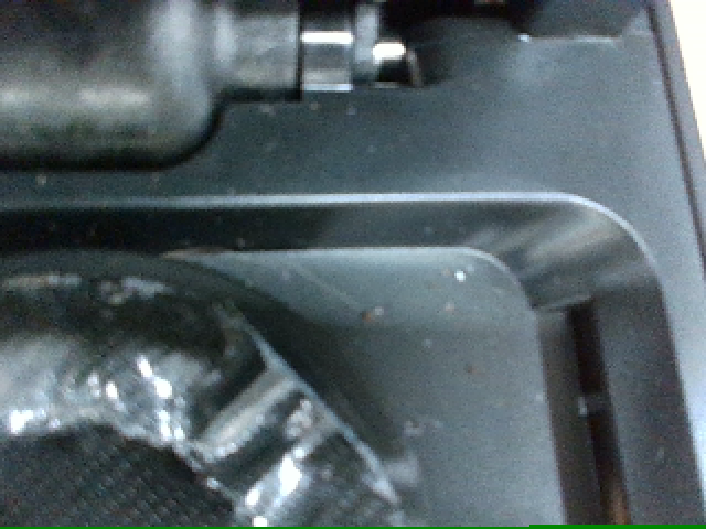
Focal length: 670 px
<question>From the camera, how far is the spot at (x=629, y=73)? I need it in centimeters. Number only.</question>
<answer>6.9</answer>
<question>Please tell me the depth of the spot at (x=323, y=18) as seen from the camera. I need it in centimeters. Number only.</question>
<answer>6.3</answer>
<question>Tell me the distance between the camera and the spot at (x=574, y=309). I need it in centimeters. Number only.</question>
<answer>6.9</answer>
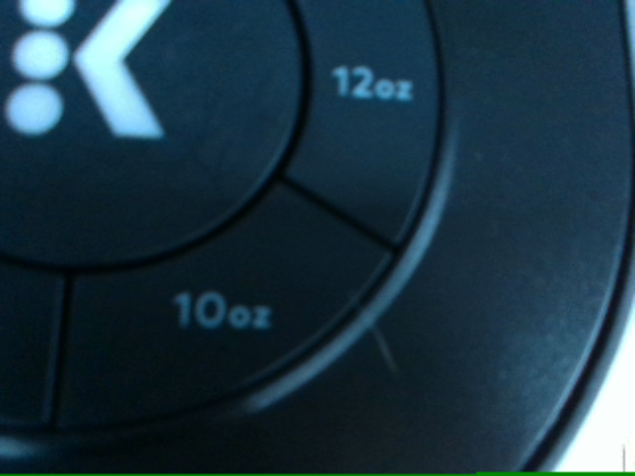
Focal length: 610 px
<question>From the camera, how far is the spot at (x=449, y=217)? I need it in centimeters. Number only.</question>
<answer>6.0</answer>
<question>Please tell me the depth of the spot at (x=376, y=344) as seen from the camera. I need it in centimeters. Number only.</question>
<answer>5.7</answer>
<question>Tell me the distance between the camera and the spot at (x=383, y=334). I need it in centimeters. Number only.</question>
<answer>5.7</answer>
